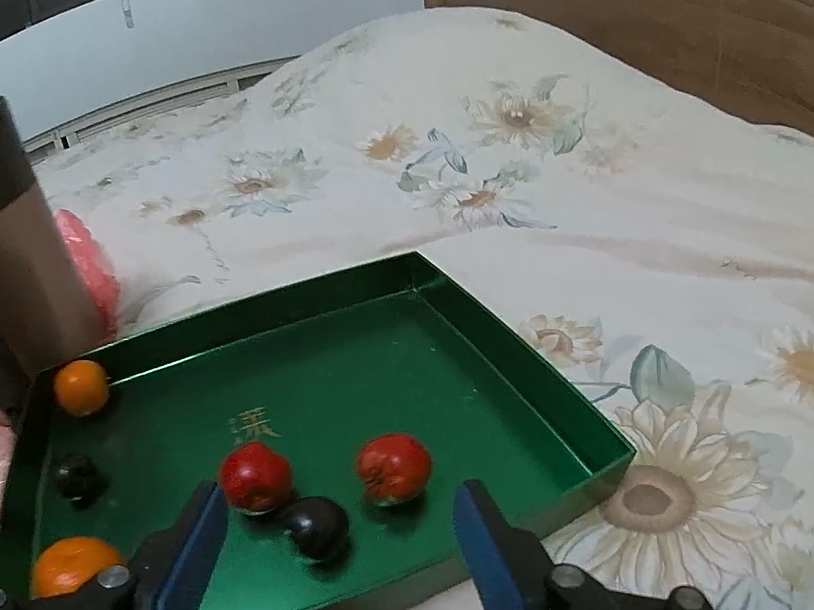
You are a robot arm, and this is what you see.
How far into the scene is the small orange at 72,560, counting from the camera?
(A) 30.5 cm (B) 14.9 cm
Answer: (B)
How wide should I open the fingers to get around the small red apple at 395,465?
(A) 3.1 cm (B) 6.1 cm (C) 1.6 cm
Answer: (A)
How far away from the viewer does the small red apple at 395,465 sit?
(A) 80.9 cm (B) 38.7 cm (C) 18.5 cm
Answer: (C)
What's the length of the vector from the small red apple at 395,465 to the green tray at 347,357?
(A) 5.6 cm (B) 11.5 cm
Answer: (B)
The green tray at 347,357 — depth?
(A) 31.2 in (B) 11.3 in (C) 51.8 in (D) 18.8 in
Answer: (B)
